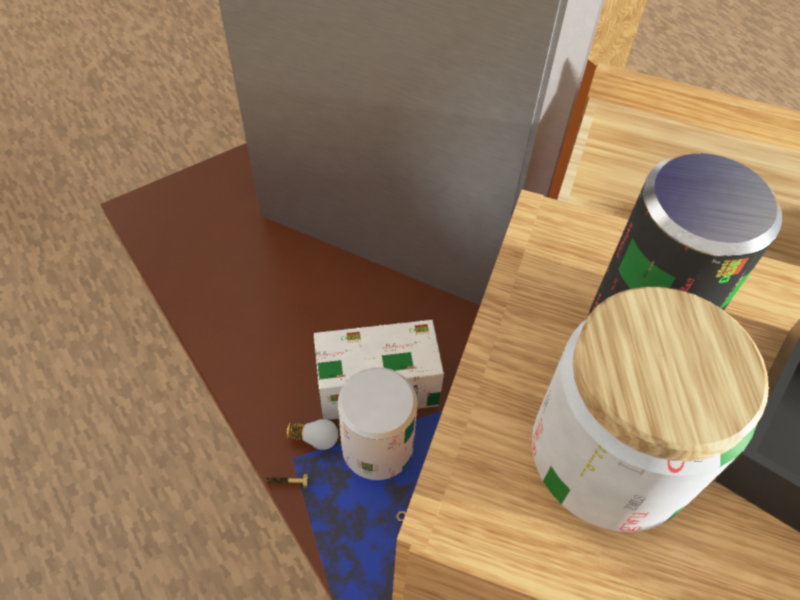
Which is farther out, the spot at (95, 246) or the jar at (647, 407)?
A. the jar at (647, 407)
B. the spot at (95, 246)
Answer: B.
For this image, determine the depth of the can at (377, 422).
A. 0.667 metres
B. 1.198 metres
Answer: A.
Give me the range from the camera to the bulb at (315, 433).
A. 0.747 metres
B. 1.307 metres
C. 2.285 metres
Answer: A.
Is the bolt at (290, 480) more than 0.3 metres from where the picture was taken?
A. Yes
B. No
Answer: A.
